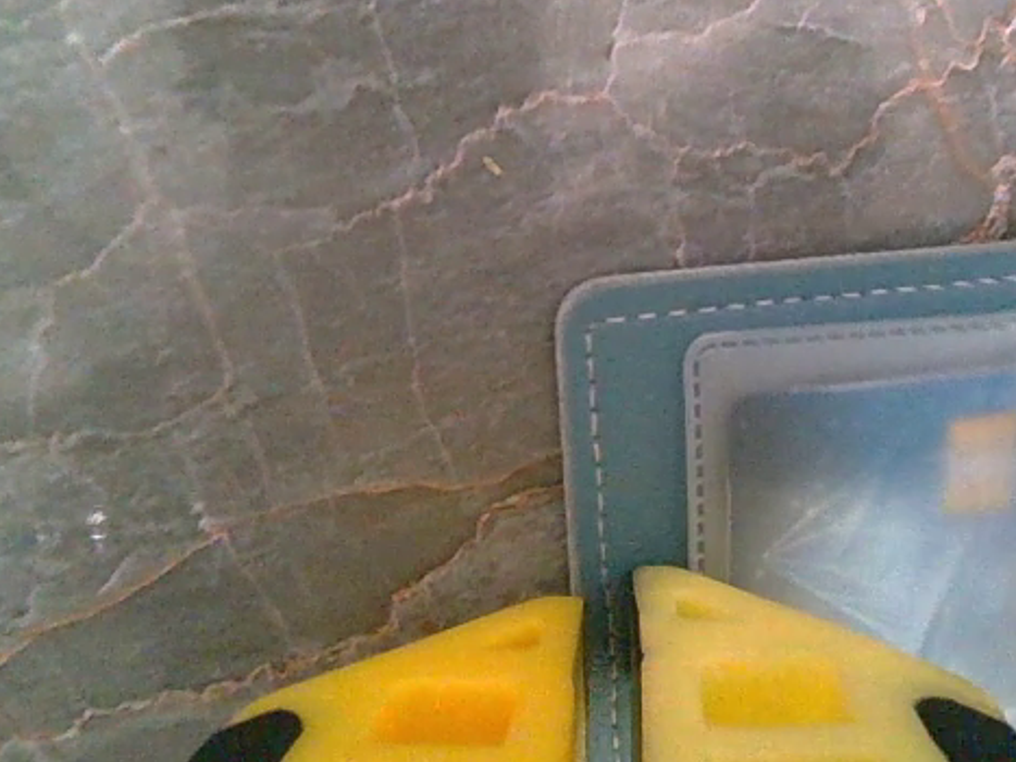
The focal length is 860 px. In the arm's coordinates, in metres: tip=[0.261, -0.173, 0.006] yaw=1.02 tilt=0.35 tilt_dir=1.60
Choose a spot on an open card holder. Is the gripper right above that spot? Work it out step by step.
Open card holder: at (640, 397)
Spot straight below the gripper: (607, 606)
Error right in the picture: about 0.004 m
Error up in the picture: about 0.025 m
Picture right, in the arm's axes = (cos(yaw), sin(yaw)) = (cos(1.02), sin(1.02)) = (0.523, 0.852)
Picture up, in the arm's axes = (-sin(yaw), cos(yaw)) = (-0.852, 0.523)
Move = error right * picture right + error up * picture up = 0.004 * (0.523, 0.852) + 0.025 * (-0.852, 0.523) = (-0.019, 0.016) m
New position = tip + move = (0.261, -0.173) + (-0.019, 0.016) = (0.242, -0.157) m
Distance to move = sqrt((-0.019)^2 + 0.016^2) = 0.025 m
Lined up (within 0.02 m)? 0.025 >= 0.02, so no
